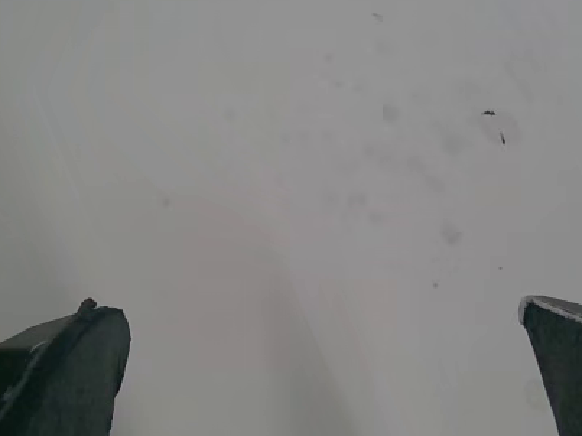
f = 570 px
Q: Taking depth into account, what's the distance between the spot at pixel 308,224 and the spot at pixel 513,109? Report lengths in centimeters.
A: 10
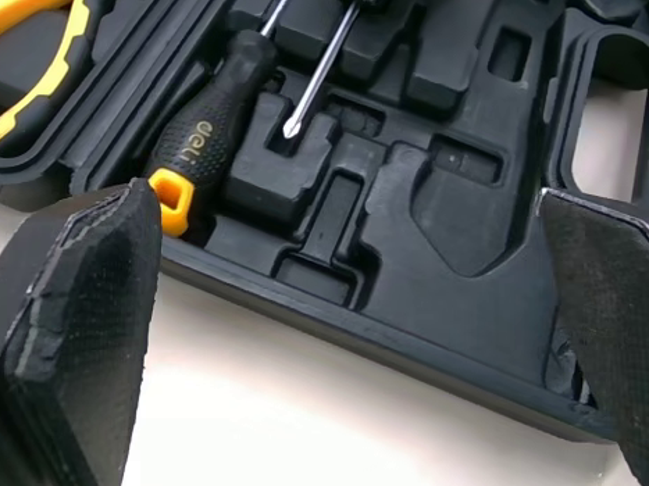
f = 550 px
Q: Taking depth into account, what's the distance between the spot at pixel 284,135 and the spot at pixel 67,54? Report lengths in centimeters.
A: 8
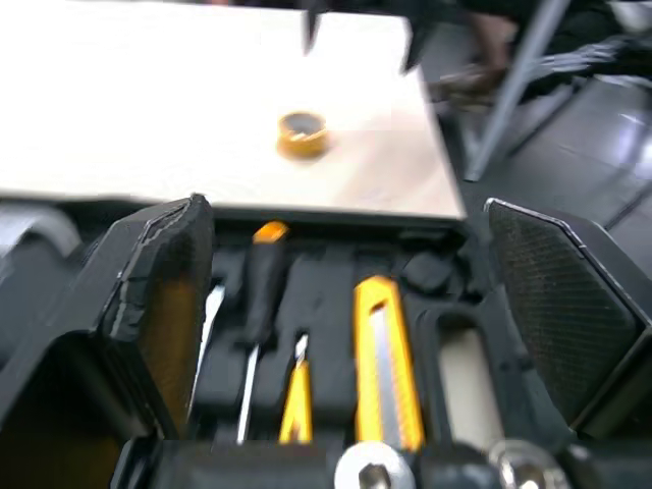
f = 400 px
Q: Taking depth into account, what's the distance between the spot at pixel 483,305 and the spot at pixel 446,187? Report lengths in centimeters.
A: 14
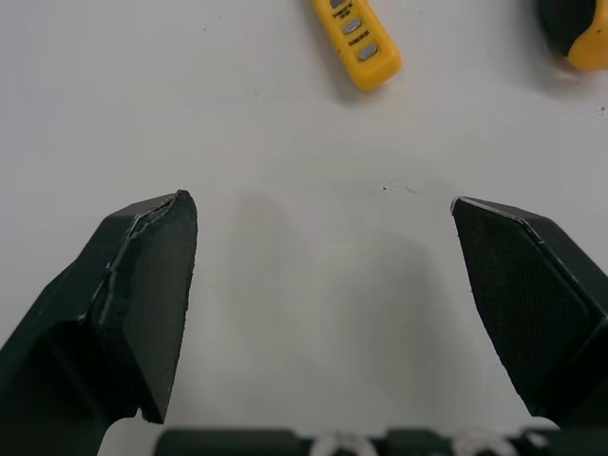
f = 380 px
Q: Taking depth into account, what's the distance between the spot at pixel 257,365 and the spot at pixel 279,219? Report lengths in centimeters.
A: 5
